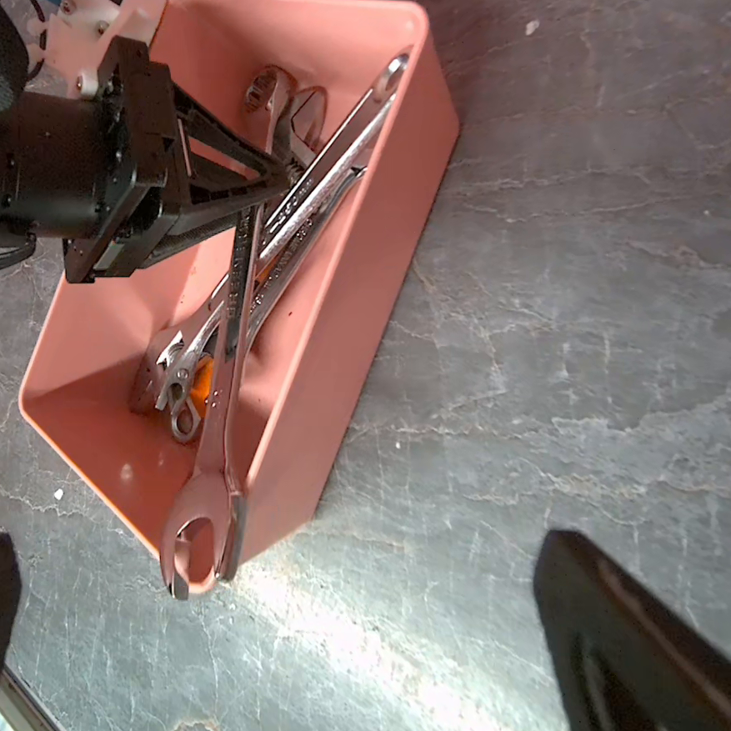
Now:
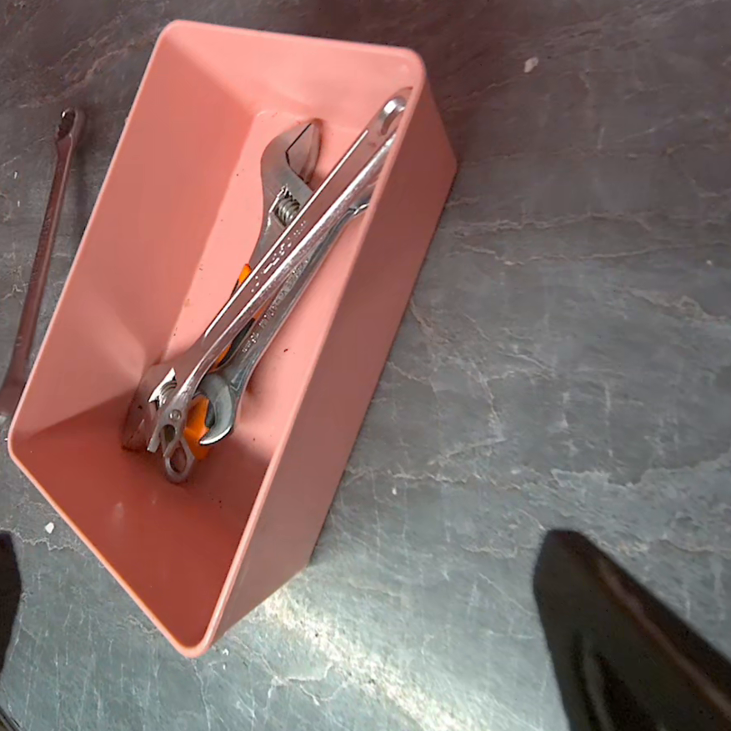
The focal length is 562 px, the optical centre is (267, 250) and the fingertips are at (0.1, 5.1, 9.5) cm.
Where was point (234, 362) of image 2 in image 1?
[239, 324]
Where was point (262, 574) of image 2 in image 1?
[268, 529]
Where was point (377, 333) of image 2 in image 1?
[379, 293]
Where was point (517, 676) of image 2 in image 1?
[518, 617]
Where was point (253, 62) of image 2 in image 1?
[259, 27]
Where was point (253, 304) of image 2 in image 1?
[257, 266]
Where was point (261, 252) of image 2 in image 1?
[265, 216]
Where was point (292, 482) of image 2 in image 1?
[295, 439]
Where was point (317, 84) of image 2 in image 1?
[320, 49]
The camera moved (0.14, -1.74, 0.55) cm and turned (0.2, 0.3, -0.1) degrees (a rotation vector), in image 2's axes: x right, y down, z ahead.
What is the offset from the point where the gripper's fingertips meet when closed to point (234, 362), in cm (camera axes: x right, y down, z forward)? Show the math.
In image 1: (239, 324)
Lens distortion: small, but non-square pixels can throw off triangulation
Estimated depth ~ 30.4 cm
Right of the camera ~ -1.8 cm
Down from the camera ~ 5.6 cm
Offset = (right, down, depth) - fingertips = (-1.8, 5.6, 30.4) - (0.1, 5.1, 9.5) = (-1.9, 0.5, 20.9) cm
Is that point where the fingertips would close? no
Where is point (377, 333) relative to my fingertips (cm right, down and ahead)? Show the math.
In image 1: (379, 293)
Lens distortion: small
Corrected for the turn = (379, 293) rotated by (-0.2, -0.3, 0.1) degrees = (376, 295)
Shift in y = 295 - 333 = -38 px
Pixels from centre = 295 - 250 = 45 px
Depth = (focal length * move down - pixels from centre * move ahead) / shift = (562 * (-1.74) - 45 * 0.55) / (-38) = (-977.88 - 24.75) / (-38) = -1002.63 / (-38) = 26.4 cm
Right of the camera ~ 5.1 cm
Down from the camera ~ 3.6 cm
Offset = (right, down, depth) - fingertips = (5.1, 3.6, 26.4) - (0.1, 5.1, 9.5) = (5.0, -1.5, 16.9) cm
Is that point where the fingertips would close? no
